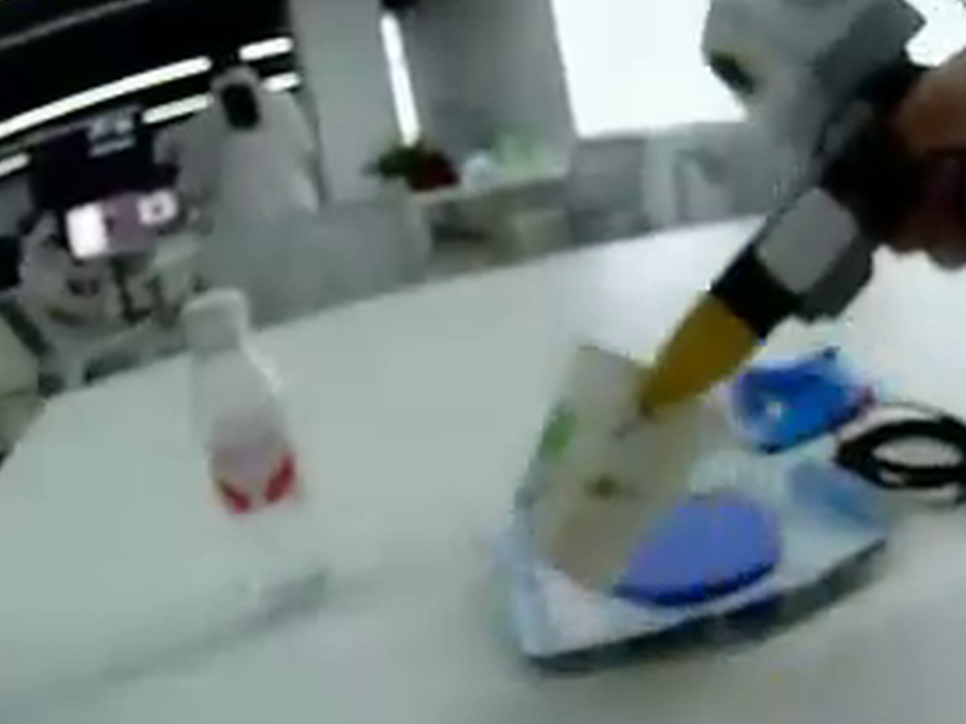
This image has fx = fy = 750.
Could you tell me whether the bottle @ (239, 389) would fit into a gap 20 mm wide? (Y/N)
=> N
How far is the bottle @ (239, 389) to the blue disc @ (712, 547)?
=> ~257 mm
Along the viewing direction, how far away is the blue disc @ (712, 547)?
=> ~368 mm
